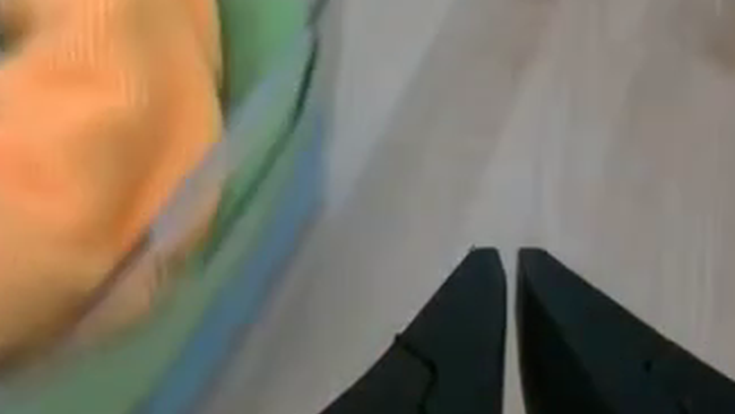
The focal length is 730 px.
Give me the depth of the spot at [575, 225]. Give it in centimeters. About 27.3 cm
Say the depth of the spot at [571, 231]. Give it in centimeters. About 27.1 cm
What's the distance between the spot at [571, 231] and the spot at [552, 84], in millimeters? About 78 mm
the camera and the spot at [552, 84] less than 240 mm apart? No
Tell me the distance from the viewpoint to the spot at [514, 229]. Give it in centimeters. About 27.2 cm
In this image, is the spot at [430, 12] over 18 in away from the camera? No
